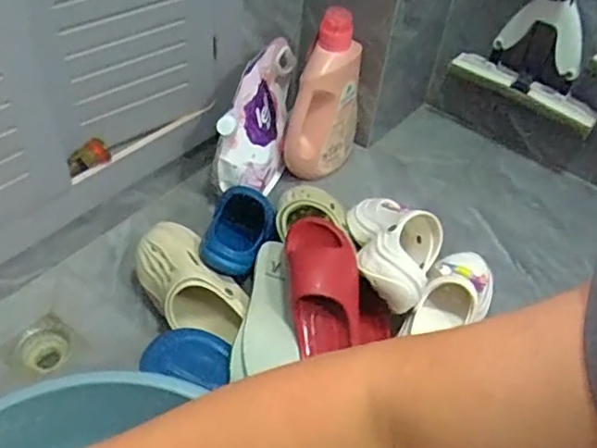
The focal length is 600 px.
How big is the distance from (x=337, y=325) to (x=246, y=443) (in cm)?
56.6

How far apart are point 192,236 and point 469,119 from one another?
0.782 metres

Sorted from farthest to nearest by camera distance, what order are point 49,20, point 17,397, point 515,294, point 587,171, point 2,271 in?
1. point 587,171
2. point 515,294
3. point 2,271
4. point 49,20
5. point 17,397

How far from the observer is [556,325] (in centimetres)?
26.7

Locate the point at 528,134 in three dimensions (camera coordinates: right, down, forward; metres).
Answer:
(0.513, -0.199, 1.337)

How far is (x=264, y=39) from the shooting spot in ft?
3.933

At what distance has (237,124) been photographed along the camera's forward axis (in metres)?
1.056

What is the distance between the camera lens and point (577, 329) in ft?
0.833

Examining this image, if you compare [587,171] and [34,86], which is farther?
[587,171]

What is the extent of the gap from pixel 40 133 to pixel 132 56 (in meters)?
0.257

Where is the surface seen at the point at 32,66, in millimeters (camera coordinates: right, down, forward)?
(-360, -214, 814)

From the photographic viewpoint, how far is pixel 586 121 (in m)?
1.256

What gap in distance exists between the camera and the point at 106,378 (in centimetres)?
69.7

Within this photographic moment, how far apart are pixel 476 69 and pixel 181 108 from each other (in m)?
0.671

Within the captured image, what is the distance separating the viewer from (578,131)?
127.6cm

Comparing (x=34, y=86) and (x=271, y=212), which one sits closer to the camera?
(x=34, y=86)

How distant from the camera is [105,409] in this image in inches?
27.50

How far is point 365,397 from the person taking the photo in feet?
0.984

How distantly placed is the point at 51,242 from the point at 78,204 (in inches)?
3.02

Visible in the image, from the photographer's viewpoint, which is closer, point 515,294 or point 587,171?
point 515,294

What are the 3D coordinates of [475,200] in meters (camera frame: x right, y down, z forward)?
(0.372, -0.050, 1.264)

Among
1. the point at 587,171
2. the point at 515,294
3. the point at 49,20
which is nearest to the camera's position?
the point at 49,20

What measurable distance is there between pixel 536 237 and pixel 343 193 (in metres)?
0.408
